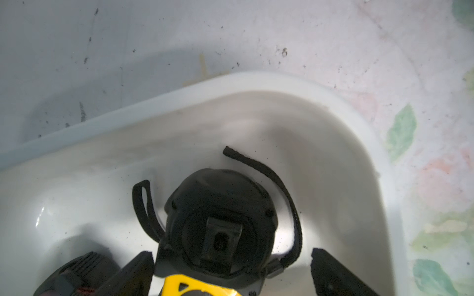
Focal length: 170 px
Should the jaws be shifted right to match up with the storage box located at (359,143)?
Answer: yes
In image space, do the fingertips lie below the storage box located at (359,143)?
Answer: yes
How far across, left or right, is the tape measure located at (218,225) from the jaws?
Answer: left by 0.7 centimetres
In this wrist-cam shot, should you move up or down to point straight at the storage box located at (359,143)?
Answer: up
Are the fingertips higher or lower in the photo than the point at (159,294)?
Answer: higher
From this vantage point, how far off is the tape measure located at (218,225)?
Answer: 8.3 centimetres
